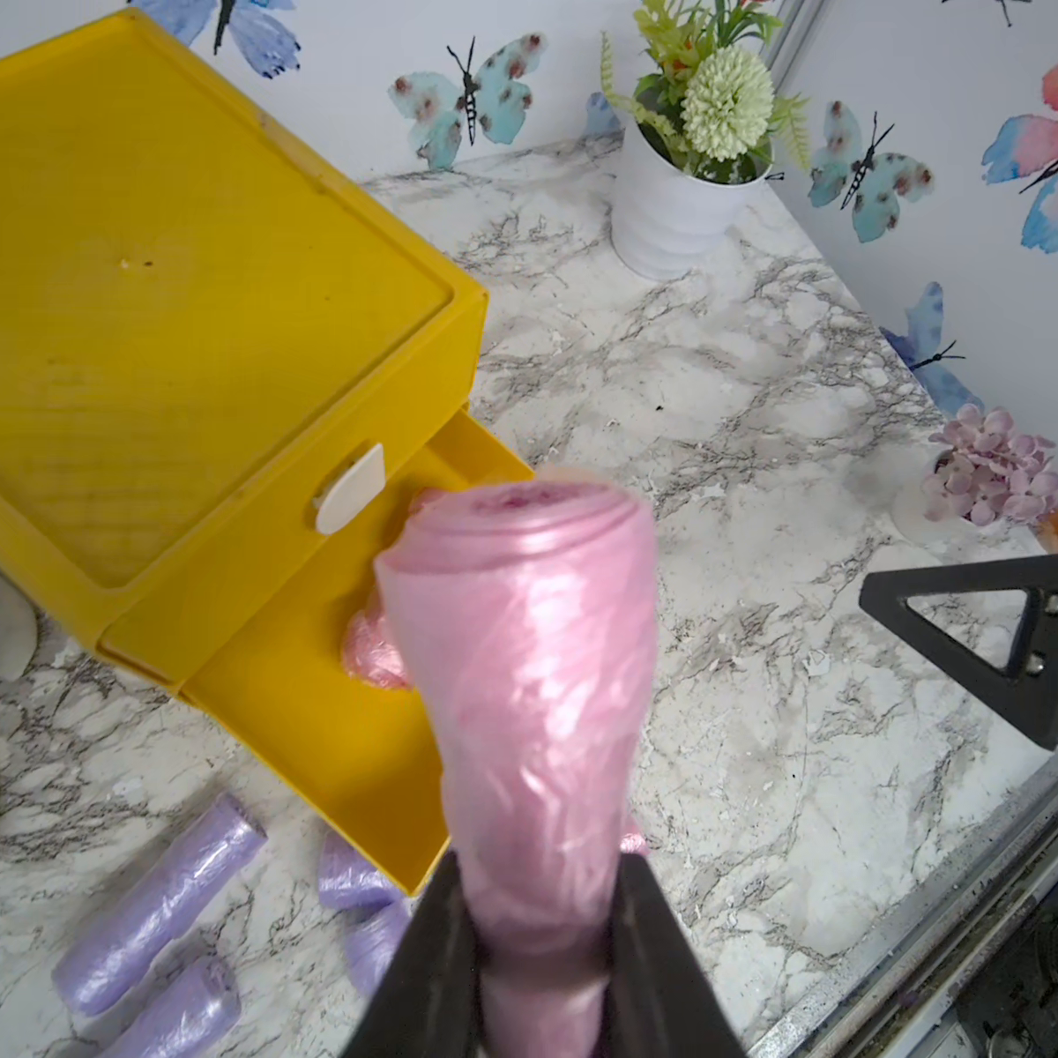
1. 7.6 centimeters of clearance, enough for the purple roll located at <106, 964>? True or false?
true
2. Which lies at a shorter distance from the camera: the yellow drawer located at <82, 288> or the pink roll located at <517, 575>?
pink roll
